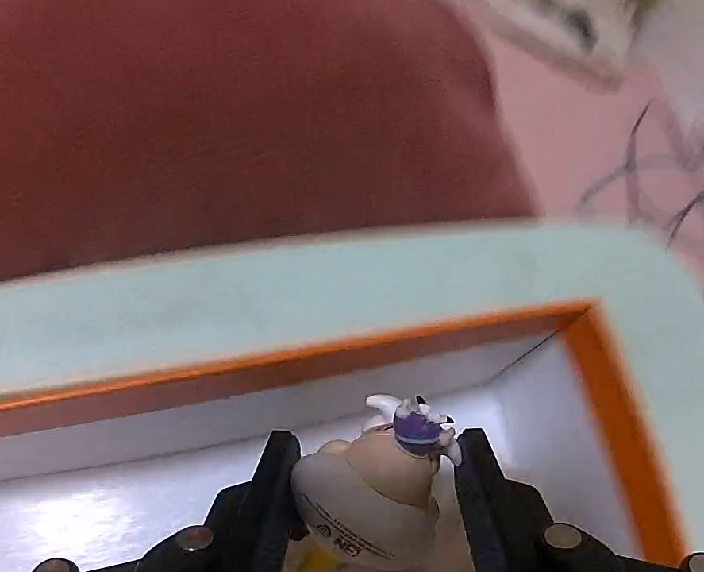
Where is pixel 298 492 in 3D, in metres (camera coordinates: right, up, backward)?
(-0.011, -0.042, -0.094)

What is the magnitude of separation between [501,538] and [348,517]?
0.03 metres

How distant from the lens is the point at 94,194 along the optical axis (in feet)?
0.49

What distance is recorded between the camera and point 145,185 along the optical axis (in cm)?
15.5

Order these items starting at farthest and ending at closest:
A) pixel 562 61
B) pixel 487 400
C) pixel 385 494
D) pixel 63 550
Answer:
1. pixel 562 61
2. pixel 487 400
3. pixel 63 550
4. pixel 385 494

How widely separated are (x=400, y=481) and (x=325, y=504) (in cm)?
1.6

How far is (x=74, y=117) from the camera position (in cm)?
14.2

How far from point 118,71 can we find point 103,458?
133mm

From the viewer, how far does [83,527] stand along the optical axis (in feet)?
0.43

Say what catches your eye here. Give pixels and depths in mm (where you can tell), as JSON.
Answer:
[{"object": "orange box", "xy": [219, 372]}, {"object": "small toy figurine", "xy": [370, 507], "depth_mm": 89}]

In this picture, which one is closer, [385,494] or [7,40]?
[385,494]

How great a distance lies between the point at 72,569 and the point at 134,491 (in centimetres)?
8.8

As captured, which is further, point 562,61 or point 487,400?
point 562,61

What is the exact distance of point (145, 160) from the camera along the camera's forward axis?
153 mm

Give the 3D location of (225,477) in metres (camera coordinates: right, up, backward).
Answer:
(-0.043, -0.063, -0.151)

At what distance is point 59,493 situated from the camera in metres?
0.13

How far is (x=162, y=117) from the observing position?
6.01 inches

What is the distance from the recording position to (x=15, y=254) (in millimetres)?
145
